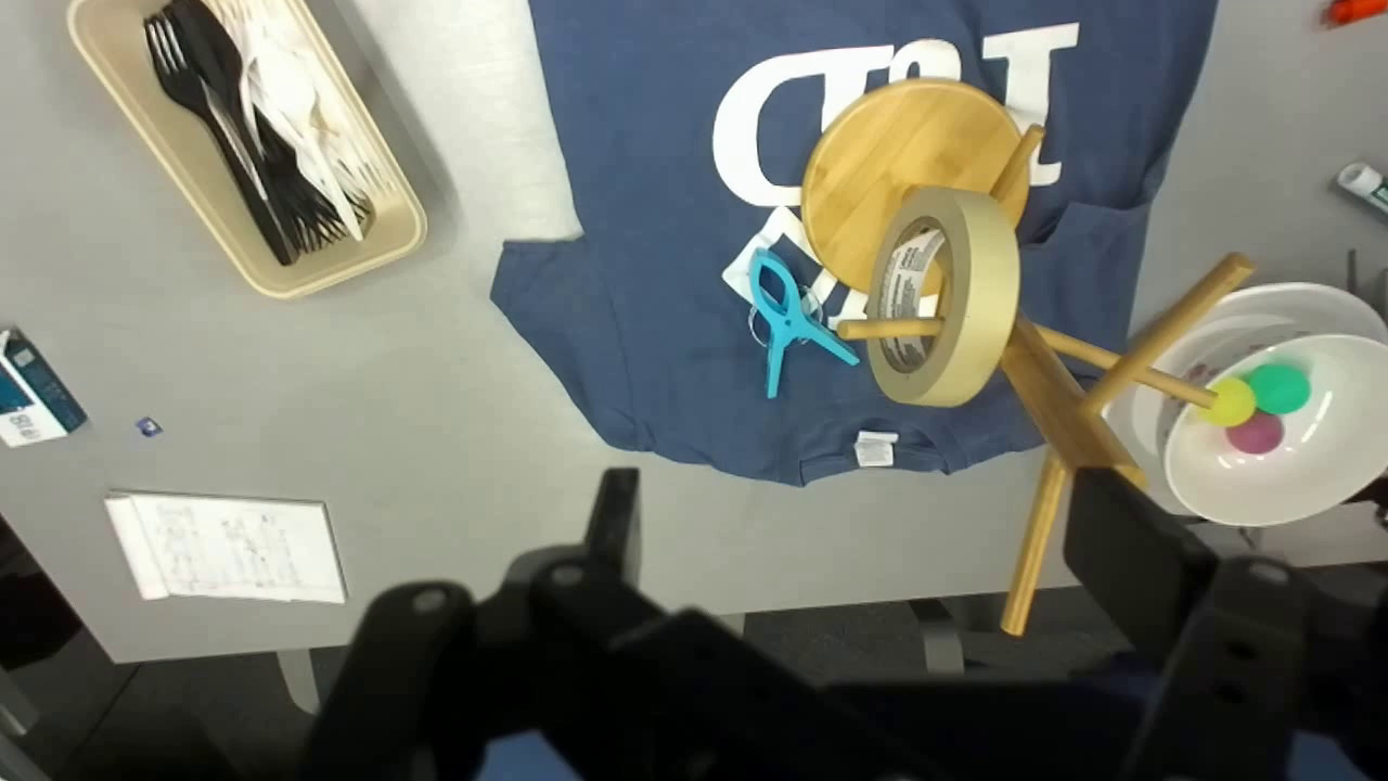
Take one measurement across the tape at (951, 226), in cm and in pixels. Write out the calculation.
Physical size ≈ 10.8 cm
Edges: (928, 405), (957, 190)
Size in pixels = √((957 − 928)² + (405 − 190)²) = 217 px
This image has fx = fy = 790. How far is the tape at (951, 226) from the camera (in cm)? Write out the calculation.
Depth = focal length × physical size ÷ size in pixels = 790 × 10.8 ÷ 217 = 39.3 cm
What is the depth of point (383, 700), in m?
0.090
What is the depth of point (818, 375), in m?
0.668
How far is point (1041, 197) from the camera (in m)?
0.581
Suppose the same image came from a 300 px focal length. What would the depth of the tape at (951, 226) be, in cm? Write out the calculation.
Depth = focal length × physical size ÷ size in pixels = 300 × 10.8 ÷ 217 = 14.9 cm
